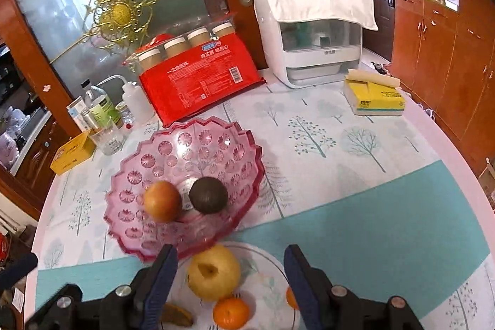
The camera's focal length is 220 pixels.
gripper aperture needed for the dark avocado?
Somewhere near 5.5 centimetres.
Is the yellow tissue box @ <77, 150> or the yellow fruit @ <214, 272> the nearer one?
Pretty sure it's the yellow fruit.
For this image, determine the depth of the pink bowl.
41.1 centimetres from the camera.
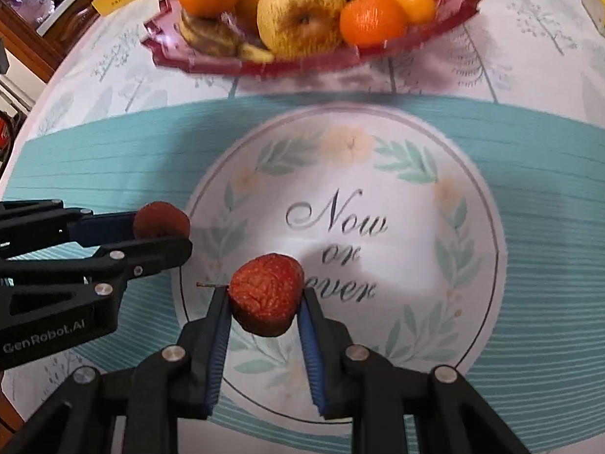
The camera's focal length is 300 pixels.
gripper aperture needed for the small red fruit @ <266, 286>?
Somewhere near 2.7 centimetres.
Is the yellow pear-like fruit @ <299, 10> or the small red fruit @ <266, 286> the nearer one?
Pretty sure it's the small red fruit.
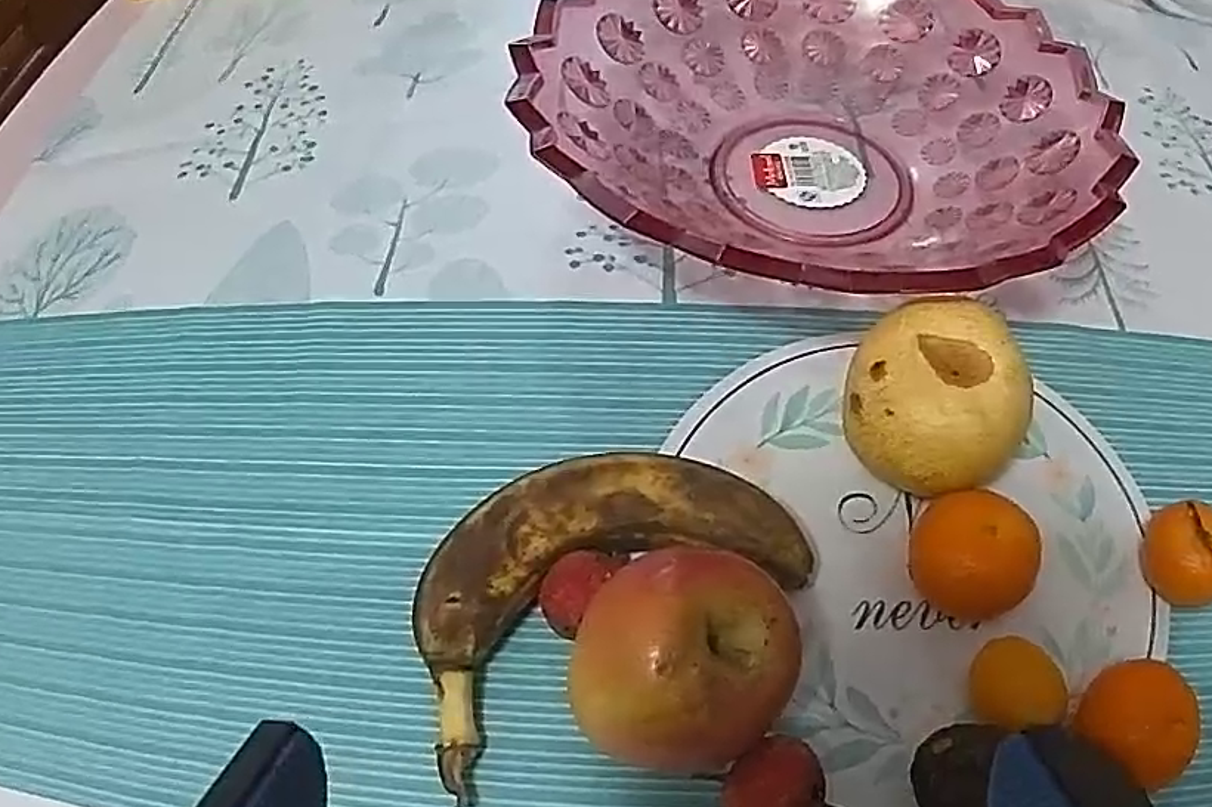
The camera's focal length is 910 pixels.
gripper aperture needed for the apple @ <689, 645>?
Somewhere near 6.2 centimetres.
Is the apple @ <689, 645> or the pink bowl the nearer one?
Pretty sure it's the apple.
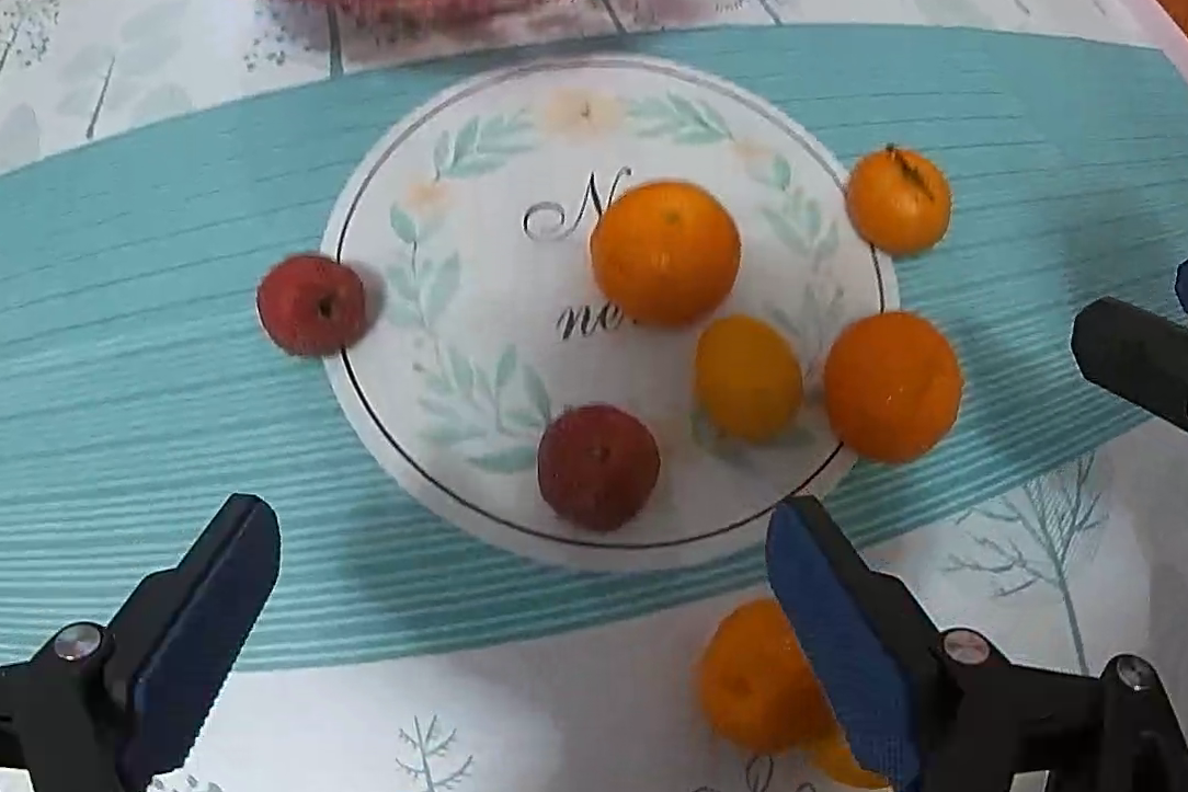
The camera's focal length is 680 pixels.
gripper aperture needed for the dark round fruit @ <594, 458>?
Somewhere near 3.2 centimetres.
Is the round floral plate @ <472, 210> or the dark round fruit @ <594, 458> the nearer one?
Pretty sure it's the dark round fruit.
